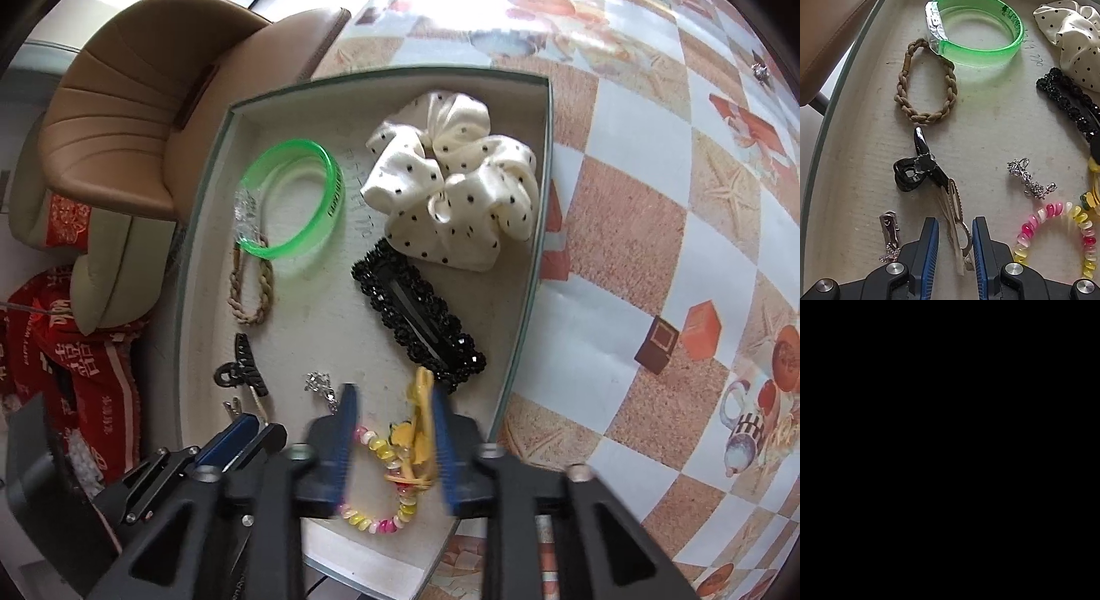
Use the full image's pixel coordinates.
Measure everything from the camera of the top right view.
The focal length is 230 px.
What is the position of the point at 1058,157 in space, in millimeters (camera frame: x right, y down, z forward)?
(73, 5, 145)

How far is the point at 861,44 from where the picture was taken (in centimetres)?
13.2

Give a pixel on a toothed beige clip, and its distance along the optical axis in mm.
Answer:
[956,220], 131 mm

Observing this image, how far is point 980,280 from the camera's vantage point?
0.253 feet

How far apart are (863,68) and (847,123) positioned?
3.9 centimetres

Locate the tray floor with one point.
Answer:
[1033, 56]

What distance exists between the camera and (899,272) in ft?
0.24

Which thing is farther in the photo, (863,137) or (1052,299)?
(863,137)

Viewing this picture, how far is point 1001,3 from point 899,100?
0.376 ft

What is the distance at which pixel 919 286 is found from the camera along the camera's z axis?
0.229 feet

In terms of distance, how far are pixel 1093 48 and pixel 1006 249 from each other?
0.15 meters

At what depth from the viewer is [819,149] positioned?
4.49 inches

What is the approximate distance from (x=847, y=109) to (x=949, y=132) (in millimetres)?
66

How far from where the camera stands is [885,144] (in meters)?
0.14

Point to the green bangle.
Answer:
[976, 36]

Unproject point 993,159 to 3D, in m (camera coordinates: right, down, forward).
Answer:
(0.027, 0.006, 0.143)

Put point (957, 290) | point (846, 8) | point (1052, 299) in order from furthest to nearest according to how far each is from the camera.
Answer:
1. point (846, 8)
2. point (957, 290)
3. point (1052, 299)

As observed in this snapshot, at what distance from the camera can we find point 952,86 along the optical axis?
0.15 meters

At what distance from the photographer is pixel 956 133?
0.480ft

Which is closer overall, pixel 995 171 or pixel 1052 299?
pixel 1052 299
